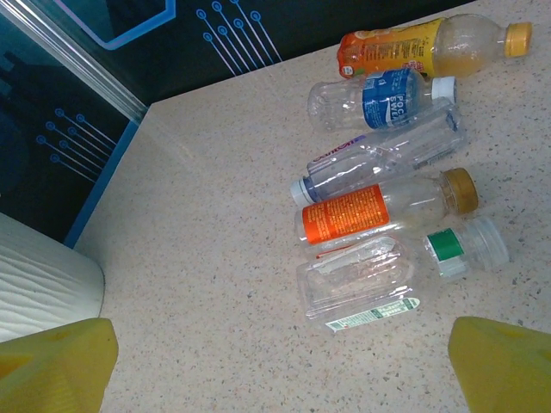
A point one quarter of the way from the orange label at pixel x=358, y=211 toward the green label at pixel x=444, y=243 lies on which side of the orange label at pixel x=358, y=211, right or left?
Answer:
right
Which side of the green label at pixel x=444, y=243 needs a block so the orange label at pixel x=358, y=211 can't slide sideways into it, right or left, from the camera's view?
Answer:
left
